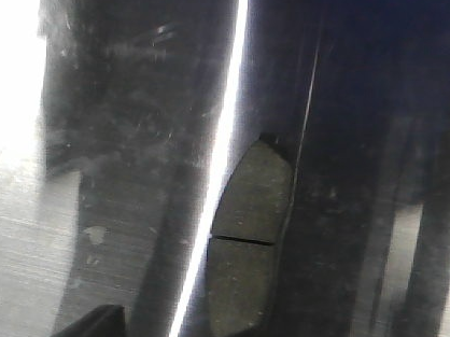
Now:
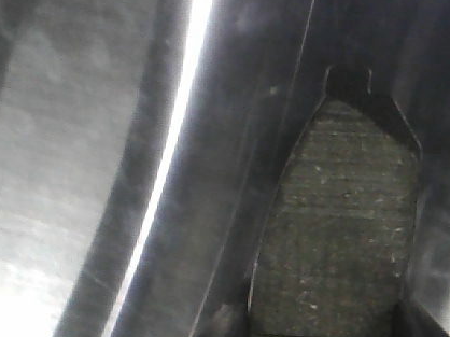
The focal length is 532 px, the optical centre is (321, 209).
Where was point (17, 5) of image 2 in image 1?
[107, 105]
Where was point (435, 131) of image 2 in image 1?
[296, 145]
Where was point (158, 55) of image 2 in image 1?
[169, 121]
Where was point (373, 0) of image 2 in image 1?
[265, 93]
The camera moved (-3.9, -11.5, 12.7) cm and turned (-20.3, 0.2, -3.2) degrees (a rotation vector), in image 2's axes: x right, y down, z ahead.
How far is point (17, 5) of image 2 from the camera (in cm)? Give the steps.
Match in image 1: (107, 105)
Lens distortion: small
With the camera's turn undone = (107, 105) rotated by (20.3, -0.2, 3.2) degrees = (84, -130)
Shift in y = -130 - 5 = -135 px
Pixels from centre = -130 - 209 = -339 px
Depth = (focal length * move down - pixels from centre * move ahead) / shift = (532 * (-11.5) - (-339) * 12.7) / (-135) = (-6118 - (-4305.3)) / (-135) = -1812.7 / (-135) = 13.4 cm
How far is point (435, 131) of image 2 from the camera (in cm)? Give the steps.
Match in image 1: (296, 145)
Lens distortion: small
With the camera's turn undone = (296, 145) rotated by (20.3, -0.2, 3.2) degrees = (301, -65)
Shift in y = -65 - 131 = -196 px
Pixels from centre = -65 - 209 = -274 px
Depth = (focal length * move down - pixels from centre * move ahead) / shift = (532 * (-11.5) - (-274) * 12.7) / (-196) = (-6118 - (-3479.8)) / (-196) = -2638.2 / (-196) = 13.5 cm
